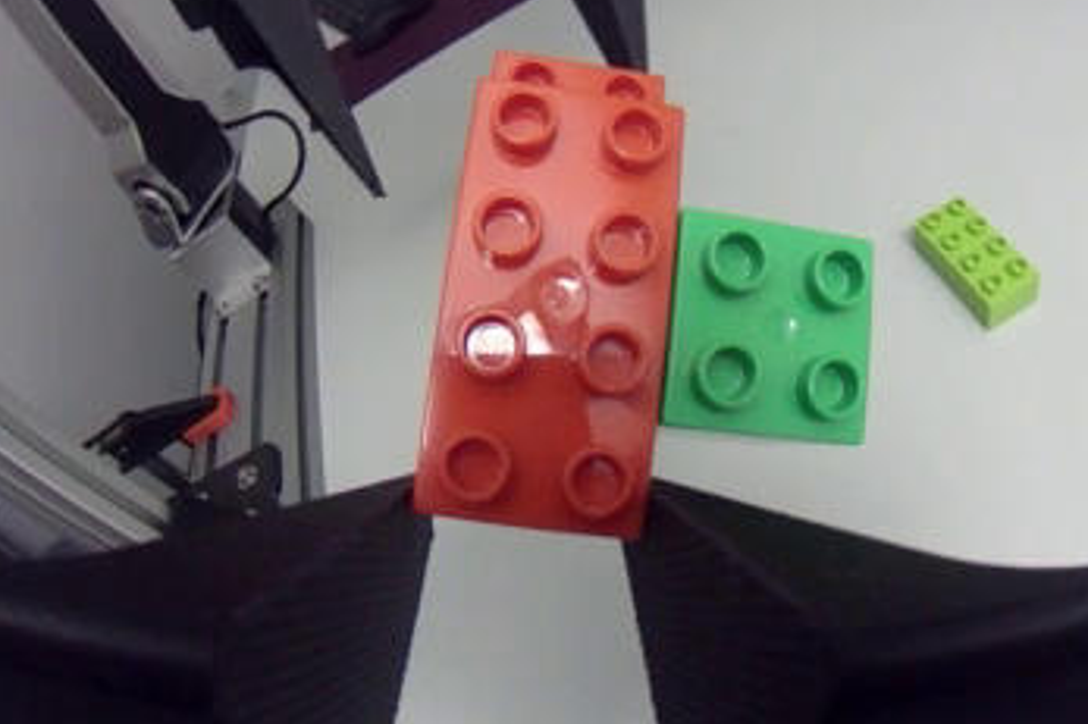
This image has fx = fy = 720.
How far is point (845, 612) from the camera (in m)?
0.04
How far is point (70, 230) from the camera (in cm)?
145.0
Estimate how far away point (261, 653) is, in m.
0.05
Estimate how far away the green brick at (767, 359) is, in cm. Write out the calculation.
Real size ≈ 3.1 cm
Opposite edges: (761, 438), (780, 222)
Size in pixels = sqrt((780 - 761)^2 + (438 - 222)^2) = 217 px
Distance from the camera = focal length * real size / size in pixels = 720 * 3.1 / 217 = 10.3 cm
